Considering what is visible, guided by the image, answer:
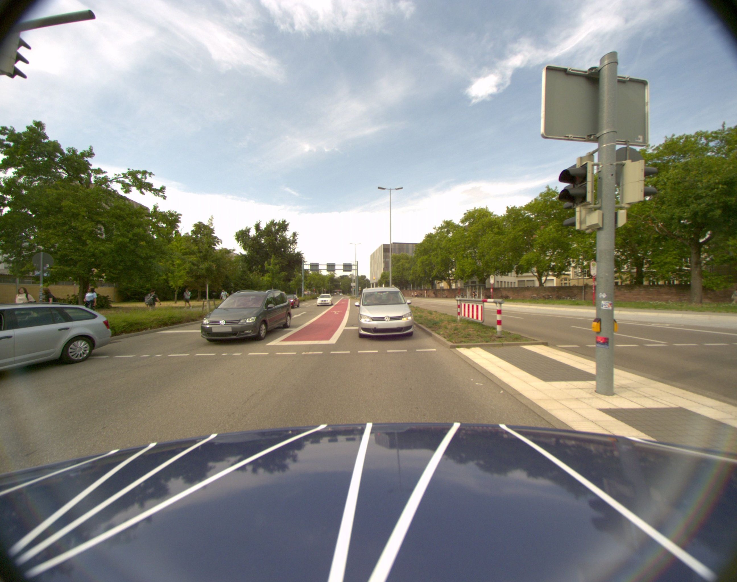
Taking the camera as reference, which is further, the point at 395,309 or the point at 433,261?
the point at 433,261

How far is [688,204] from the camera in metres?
16.5

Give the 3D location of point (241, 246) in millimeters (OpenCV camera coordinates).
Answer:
(-27766, -10278, 56106)

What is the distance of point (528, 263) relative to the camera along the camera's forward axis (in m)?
36.8

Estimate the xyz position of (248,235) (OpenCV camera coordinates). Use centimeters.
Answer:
(-2662, -1272, 5668)

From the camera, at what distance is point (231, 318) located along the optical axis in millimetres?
8113

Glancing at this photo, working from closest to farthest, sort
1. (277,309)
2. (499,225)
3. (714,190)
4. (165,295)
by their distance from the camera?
(277,309) < (714,190) < (165,295) < (499,225)

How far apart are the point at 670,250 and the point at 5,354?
151 feet

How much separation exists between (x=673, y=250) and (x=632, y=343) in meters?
34.8

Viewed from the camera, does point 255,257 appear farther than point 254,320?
Yes

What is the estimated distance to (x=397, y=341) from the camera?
8489 millimetres

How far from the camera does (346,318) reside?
16287 millimetres

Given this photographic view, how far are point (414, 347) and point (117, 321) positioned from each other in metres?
11.4

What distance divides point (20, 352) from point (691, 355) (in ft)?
47.5

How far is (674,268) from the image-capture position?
1069 inches

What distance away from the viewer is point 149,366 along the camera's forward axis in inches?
248

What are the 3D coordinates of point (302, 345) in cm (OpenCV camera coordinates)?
(-219, 166, 836)

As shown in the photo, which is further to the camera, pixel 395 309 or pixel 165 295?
pixel 165 295

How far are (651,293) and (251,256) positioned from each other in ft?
211

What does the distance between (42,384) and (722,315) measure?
2541 centimetres

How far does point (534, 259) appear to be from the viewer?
36.5 metres

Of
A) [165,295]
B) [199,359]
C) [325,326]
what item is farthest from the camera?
[165,295]

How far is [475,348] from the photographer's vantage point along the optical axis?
677 cm
